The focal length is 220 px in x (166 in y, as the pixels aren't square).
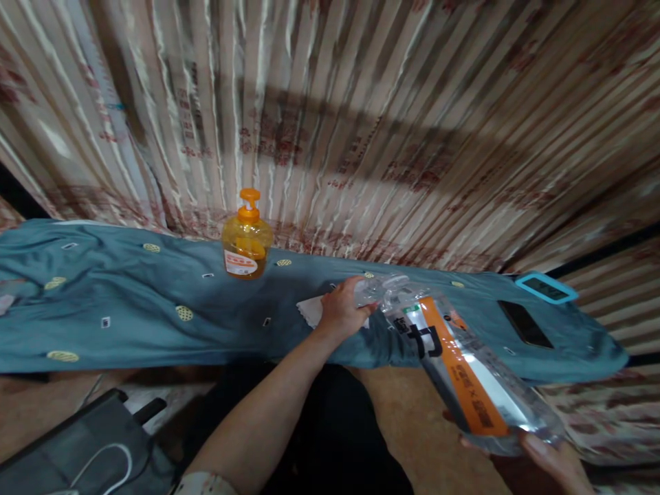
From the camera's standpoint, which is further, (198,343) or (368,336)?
(368,336)

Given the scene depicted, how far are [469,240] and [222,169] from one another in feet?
4.24

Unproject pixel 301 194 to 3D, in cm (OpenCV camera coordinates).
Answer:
(-12.9, -30.7, 96.9)

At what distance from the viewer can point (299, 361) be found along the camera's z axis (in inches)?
10.20

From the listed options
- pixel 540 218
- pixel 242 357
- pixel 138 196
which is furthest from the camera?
pixel 540 218

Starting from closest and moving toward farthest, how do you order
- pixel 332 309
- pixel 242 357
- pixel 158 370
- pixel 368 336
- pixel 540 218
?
pixel 332 309 < pixel 242 357 < pixel 368 336 < pixel 158 370 < pixel 540 218

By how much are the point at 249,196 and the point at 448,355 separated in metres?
0.36

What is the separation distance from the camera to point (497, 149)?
889 mm

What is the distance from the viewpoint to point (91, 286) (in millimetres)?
384

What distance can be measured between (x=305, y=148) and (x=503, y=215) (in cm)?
105.2

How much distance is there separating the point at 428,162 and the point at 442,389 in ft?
3.12

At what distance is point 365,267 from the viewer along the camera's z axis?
2.136 feet

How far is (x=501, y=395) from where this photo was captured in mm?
210

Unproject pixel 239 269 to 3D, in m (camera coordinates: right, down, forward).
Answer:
(-0.200, 0.065, 0.464)

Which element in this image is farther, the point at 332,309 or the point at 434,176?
the point at 434,176

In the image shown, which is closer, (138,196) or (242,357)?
(242,357)

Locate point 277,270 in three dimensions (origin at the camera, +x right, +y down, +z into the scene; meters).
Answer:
(-0.137, 0.079, 0.553)

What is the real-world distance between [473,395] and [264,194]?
99.7 centimetres

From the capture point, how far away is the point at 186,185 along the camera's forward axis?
2.920 feet

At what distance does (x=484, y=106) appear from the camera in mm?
758

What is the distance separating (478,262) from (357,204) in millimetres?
842

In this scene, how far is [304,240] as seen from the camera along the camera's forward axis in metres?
1.10

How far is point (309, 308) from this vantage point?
0.47 meters
